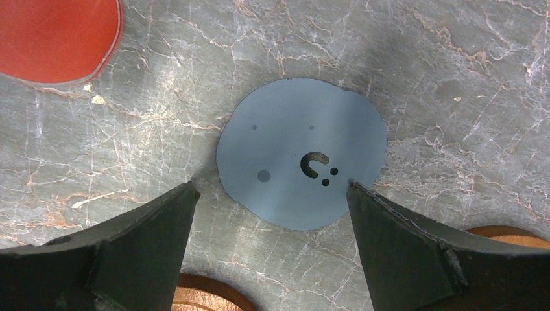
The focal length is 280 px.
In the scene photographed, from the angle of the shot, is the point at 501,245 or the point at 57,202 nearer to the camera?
the point at 501,245

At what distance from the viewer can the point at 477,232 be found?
16.1 cm

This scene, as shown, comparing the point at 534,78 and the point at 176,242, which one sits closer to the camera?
the point at 176,242

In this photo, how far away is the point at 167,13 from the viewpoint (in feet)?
0.434

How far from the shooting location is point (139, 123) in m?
0.144

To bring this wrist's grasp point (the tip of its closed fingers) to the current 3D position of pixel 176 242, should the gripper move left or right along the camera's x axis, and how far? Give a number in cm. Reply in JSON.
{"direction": "left", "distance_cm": 4.0}

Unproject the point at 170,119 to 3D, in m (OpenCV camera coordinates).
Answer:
(-0.053, -0.019, 0.144)

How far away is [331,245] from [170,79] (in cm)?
12.7

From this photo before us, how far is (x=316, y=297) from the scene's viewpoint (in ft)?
0.567

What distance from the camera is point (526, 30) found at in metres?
0.139

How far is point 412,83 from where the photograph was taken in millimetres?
143

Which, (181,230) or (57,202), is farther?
(57,202)

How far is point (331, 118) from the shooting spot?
0.478 feet

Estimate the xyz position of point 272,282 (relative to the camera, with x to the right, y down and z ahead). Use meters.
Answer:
(-0.001, 0.077, 0.169)

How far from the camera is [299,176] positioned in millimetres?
152

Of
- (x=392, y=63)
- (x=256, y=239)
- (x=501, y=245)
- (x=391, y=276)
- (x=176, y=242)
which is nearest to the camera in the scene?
(x=501, y=245)

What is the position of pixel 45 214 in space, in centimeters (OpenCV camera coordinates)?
(-12.7, 3.2, 15.5)

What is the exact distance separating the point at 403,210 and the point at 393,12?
0.096 m

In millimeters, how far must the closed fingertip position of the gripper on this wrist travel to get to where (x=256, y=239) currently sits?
35

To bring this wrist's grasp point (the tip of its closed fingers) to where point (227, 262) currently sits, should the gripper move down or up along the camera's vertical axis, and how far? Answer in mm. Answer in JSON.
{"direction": "down", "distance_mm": 46}

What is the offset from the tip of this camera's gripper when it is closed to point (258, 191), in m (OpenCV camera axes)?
(-0.007, 0.002, 0.005)

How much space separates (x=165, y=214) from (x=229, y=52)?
0.081 metres

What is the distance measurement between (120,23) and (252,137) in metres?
0.083

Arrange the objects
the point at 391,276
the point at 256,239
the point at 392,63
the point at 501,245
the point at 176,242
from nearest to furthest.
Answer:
the point at 501,245 → the point at 391,276 → the point at 176,242 → the point at 392,63 → the point at 256,239

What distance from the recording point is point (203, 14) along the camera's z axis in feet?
0.436

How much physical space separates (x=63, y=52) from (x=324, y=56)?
12.7 centimetres

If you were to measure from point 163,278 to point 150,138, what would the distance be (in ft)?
0.239
